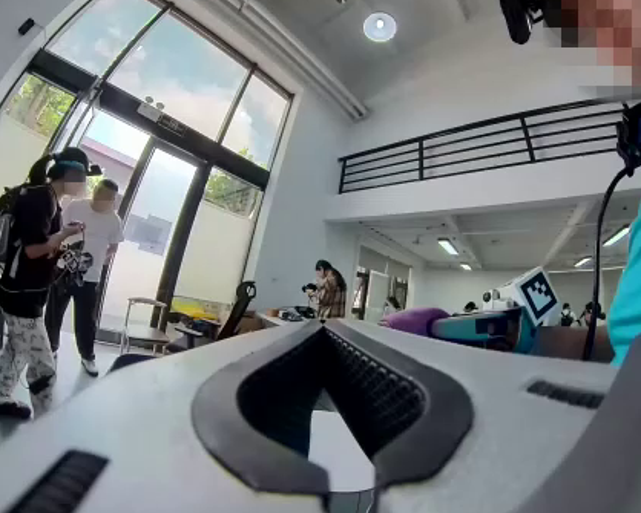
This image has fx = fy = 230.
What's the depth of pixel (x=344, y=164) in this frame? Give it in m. 4.16 metres, roughly.
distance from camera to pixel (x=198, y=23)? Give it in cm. I'd estimate 216 centimetres.
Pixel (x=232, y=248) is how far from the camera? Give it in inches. Looks like 124 inches.
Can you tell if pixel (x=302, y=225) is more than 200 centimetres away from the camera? Yes.
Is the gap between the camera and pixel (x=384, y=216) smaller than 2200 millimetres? No.
